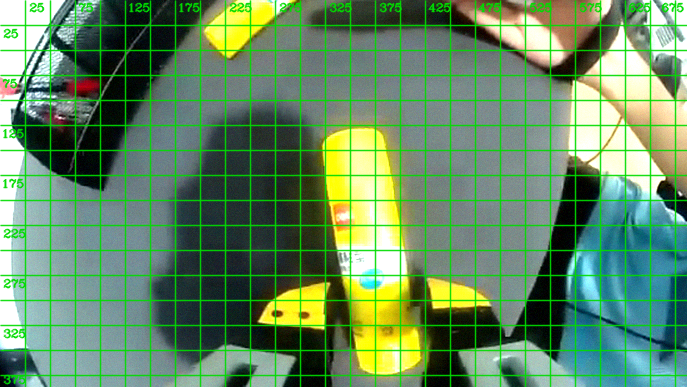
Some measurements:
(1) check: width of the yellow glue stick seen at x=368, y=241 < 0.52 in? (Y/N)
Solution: N
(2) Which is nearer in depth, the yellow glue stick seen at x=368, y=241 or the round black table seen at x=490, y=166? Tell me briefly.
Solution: The yellow glue stick is the nearer one.
